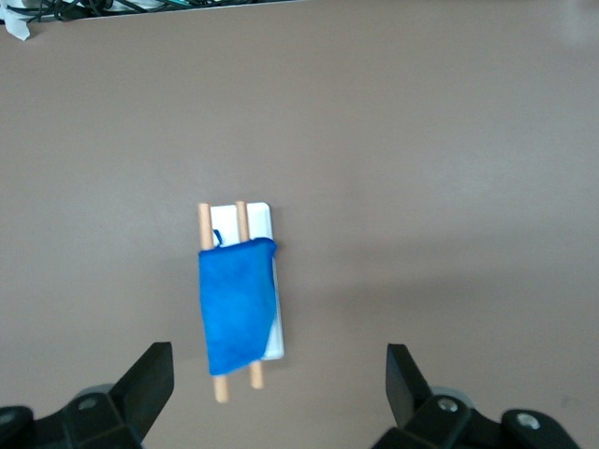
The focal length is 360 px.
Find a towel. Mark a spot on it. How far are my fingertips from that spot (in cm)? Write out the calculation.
Where the fingertips would meet: at (279, 365), depth ≈ 16.4 cm
Towel: at (239, 303), depth ≈ 44.5 cm
Ahead = object depth − fingertip depth = 44.5 − 16.4 = 28.1 cm
Right of the fingertips ≈ -6.7 cm
Down from the fingertips ≈ 3.0 cm
Distance = √(ahead² + right² + down²) = √(28.1² + (-6.7)² + 3.0²) = 29.0 cm
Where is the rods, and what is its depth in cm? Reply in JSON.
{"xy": [203, 225], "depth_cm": 43.0}
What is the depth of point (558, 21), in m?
0.584
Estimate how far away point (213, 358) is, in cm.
43.2
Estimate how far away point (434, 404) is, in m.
0.107
